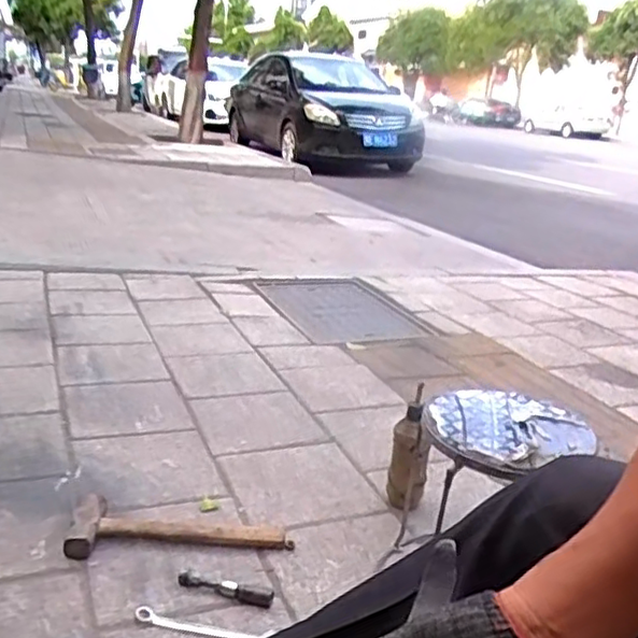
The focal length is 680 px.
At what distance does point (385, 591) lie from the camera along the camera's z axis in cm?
62.1

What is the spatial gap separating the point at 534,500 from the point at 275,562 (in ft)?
1.795

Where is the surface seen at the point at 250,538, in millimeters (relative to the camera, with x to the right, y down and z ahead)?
(-104, 330, 1030)

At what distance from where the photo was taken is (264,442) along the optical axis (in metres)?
1.334

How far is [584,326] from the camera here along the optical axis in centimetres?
222.6

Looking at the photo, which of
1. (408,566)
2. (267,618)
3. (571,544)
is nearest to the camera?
(571,544)

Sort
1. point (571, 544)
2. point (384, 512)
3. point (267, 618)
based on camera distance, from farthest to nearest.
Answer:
point (384, 512), point (267, 618), point (571, 544)

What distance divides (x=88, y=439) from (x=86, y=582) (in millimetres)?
383

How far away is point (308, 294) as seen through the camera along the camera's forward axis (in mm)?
2329

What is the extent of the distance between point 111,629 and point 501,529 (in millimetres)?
543

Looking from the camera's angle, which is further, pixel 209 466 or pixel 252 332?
pixel 252 332

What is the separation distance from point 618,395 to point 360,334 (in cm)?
71.0

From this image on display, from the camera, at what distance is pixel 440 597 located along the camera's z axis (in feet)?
1.783

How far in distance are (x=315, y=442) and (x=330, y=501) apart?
20.1 cm

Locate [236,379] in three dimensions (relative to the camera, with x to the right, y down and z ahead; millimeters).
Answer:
(-192, 140, 1583)

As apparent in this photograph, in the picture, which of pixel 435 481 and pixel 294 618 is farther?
pixel 435 481

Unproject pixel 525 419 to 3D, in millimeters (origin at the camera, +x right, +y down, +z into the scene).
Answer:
(271, 131, 897)

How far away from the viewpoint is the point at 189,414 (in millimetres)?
1418

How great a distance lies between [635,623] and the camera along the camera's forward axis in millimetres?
433

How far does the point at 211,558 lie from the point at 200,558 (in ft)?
0.051

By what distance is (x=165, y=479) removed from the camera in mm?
1173

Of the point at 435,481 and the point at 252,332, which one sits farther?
the point at 252,332

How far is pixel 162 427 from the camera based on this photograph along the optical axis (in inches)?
53.30
